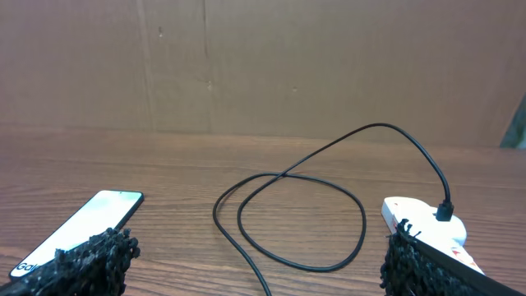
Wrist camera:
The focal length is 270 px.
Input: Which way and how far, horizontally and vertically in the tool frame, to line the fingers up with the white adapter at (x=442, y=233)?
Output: 19.3 cm right, 13.0 cm down
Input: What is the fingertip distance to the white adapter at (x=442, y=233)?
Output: ~27.5 cm
